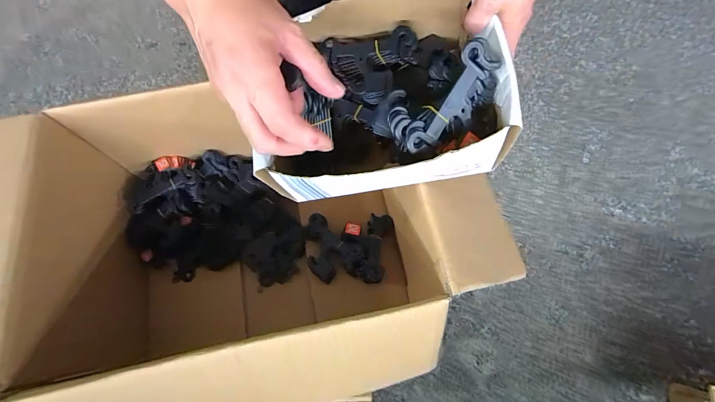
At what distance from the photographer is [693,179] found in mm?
855

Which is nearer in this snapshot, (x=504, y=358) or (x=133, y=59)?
(x=504, y=358)

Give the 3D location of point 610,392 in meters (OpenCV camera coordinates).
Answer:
(0.527, 0.399, 0.677)

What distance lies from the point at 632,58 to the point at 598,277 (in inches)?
28.23

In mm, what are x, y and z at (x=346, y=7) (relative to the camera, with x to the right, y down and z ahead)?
(-12, -211, 353)

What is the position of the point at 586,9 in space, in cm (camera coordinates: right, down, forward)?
(72.9, -60.9, 103.3)

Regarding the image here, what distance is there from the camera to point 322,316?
0.50 m

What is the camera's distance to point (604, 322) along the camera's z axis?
0.73 metres

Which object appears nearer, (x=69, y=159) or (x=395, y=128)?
(x=395, y=128)

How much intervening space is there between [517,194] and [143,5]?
1.30m

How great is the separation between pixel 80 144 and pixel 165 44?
743 mm

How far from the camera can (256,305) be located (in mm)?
519

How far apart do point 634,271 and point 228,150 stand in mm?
942

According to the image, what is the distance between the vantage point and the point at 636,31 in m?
1.02

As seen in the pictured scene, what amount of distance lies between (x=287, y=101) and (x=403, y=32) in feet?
0.68

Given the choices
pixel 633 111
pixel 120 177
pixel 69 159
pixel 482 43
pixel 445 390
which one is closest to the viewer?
pixel 482 43

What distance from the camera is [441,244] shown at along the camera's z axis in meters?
0.34

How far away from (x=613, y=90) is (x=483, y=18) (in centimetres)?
93.5

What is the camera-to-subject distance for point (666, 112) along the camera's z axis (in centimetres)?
91.6

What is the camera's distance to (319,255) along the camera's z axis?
516 millimetres

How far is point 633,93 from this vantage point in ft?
3.17

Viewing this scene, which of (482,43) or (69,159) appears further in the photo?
(69,159)

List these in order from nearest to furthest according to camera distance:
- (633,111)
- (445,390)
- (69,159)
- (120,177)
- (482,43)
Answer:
(482,43)
(69,159)
(120,177)
(445,390)
(633,111)
